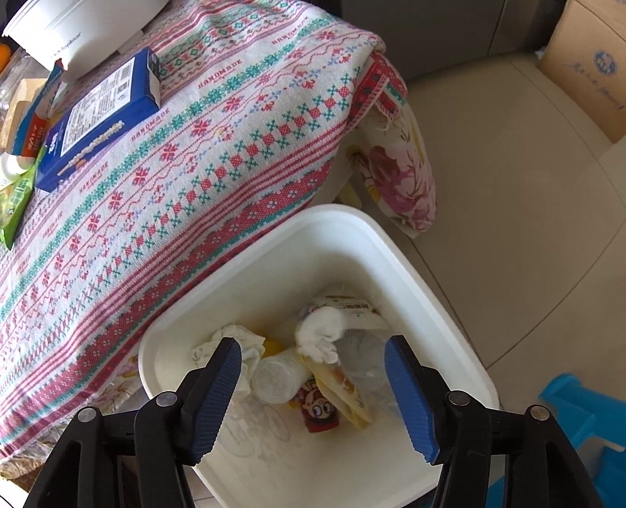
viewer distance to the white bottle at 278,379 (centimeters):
24.4
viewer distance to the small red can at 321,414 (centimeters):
30.5
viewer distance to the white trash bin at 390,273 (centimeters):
19.8
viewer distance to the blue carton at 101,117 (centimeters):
14.9
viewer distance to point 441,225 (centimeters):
44.3
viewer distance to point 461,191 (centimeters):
45.2
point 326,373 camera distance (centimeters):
28.8
